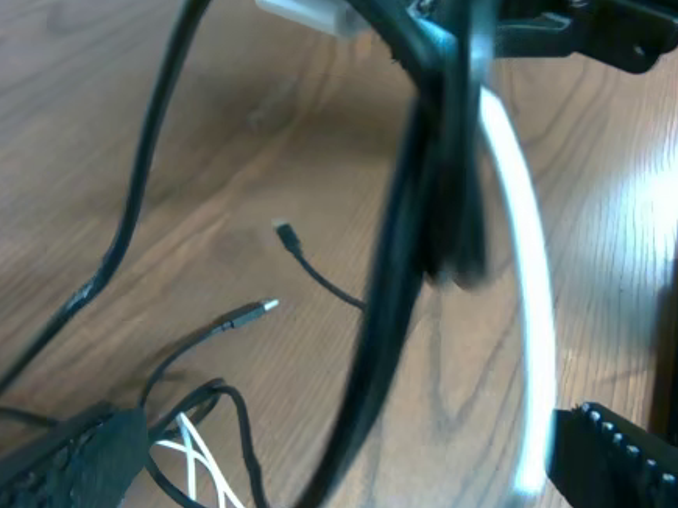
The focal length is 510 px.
Looking at the surface at column 254, row 86 and the surface at column 410, row 387, the one further back is the surface at column 254, row 86.
Looking at the surface at column 226, row 170 and the surface at column 580, row 488, what sits nearer the lens is the surface at column 580, row 488.
From the viewpoint of this photo, the surface at column 173, row 303 is 371 millimetres away.
The surface at column 304, row 198 and the surface at column 61, row 84 are 245 millimetres apart.
The distance between the lens and the surface at column 61, row 84 is 459 millimetres.
In camera coordinates, the surface at column 304, row 198 has a depth of 442 millimetres.
The distance from the surface at column 580, row 488 to the surface at column 226, row 170 is 397 millimetres.
